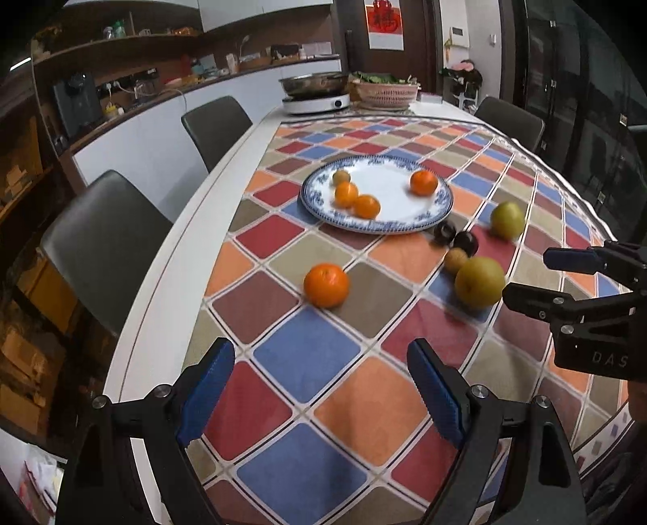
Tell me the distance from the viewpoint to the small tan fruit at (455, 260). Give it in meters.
The depth is 0.220 meters.
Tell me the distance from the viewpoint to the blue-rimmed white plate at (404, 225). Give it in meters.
The depth is 0.273 meters.
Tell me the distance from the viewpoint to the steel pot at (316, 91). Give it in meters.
The depth is 0.682 meters.
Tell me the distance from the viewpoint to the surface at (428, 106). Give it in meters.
The depth is 0.815 meters.
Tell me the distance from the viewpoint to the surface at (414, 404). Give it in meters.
The depth is 0.160 meters.
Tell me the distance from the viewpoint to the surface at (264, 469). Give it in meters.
The depth is 0.138 meters.
